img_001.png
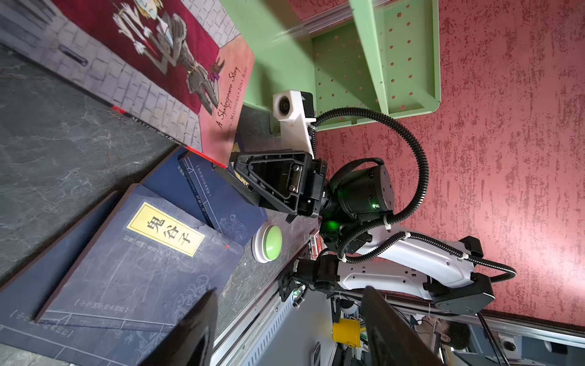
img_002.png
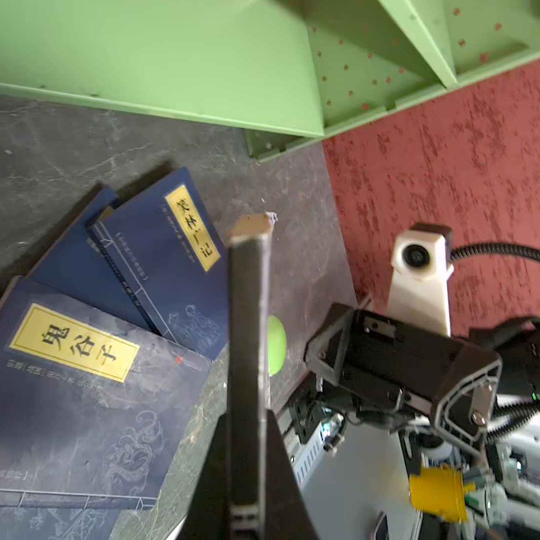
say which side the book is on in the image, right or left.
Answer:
Left.
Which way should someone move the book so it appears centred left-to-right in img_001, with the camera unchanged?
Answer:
Right.
